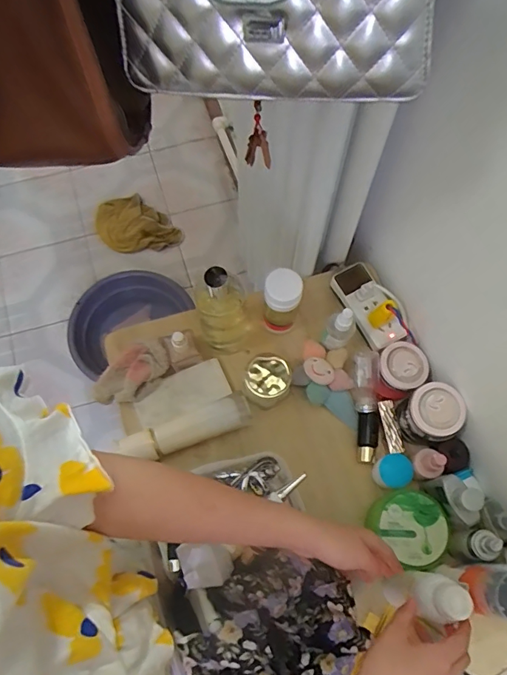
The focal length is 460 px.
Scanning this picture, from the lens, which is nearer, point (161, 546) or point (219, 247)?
point (161, 546)

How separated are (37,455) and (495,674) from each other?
53.6 cm

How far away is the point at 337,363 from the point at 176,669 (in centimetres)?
44.1

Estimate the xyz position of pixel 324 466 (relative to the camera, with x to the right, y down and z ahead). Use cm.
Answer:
(10.3, 18.9, 64.2)

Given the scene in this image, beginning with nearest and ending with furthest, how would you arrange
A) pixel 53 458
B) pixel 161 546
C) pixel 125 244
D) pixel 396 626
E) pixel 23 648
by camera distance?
pixel 23 648, pixel 53 458, pixel 396 626, pixel 161 546, pixel 125 244

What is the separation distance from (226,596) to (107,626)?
0.164 m

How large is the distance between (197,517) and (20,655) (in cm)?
17.5

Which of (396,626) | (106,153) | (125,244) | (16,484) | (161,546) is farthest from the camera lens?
(125,244)

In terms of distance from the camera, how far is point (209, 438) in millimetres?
651

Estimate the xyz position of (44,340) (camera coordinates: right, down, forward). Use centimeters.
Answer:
(-71.1, 1.9, 158.2)

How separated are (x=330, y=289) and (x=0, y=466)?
1.909 ft

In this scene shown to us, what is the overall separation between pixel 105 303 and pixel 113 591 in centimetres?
118.8

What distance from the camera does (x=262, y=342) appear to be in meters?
0.735

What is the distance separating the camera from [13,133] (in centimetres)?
34.0

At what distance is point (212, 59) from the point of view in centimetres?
33.7

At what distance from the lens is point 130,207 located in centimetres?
171.0

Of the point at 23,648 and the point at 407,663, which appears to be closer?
the point at 23,648

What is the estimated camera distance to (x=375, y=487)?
63.1 cm

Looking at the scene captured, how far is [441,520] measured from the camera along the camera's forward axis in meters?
0.571

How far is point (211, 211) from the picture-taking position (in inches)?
67.60

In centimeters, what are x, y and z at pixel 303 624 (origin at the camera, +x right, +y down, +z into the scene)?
(5.5, 32.0, 47.5)

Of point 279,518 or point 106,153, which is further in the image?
point 279,518

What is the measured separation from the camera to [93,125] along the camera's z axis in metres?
0.336
